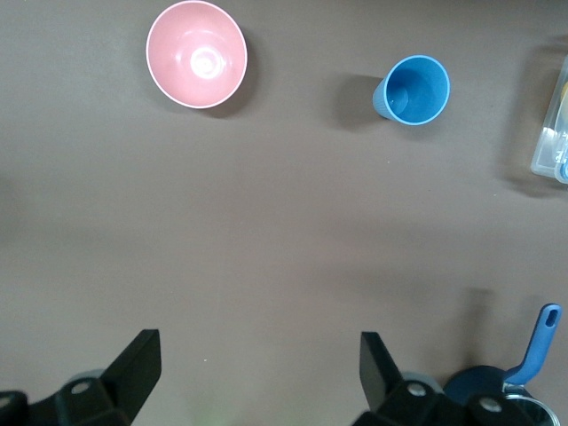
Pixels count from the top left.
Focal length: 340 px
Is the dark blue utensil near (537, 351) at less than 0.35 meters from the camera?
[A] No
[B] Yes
A
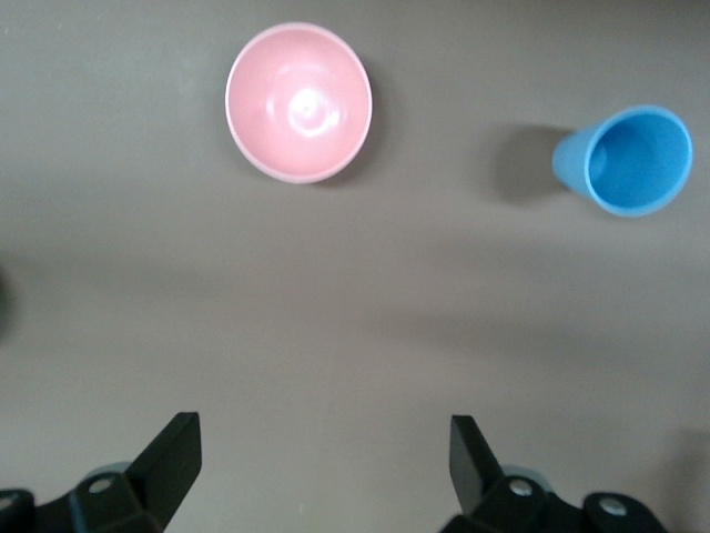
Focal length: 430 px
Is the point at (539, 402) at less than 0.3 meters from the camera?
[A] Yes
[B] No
B
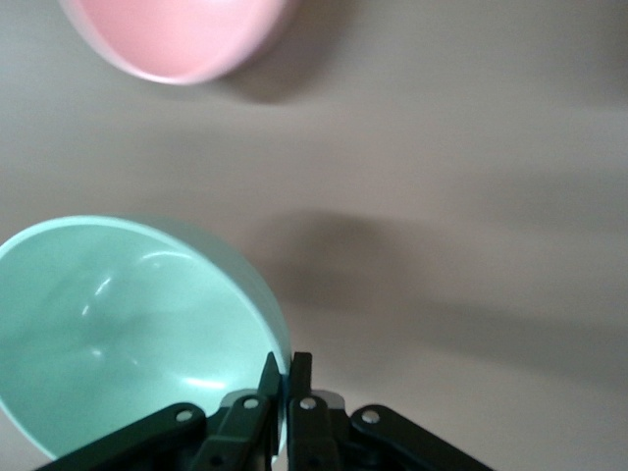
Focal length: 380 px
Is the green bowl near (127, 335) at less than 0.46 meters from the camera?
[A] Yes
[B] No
A
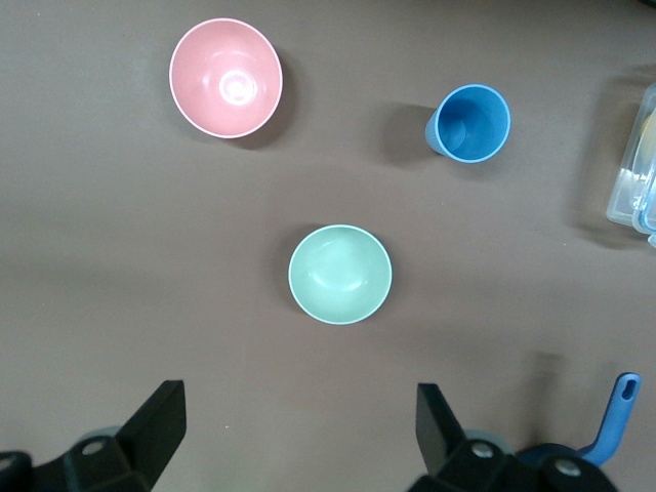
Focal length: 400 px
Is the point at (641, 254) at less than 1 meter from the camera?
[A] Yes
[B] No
A
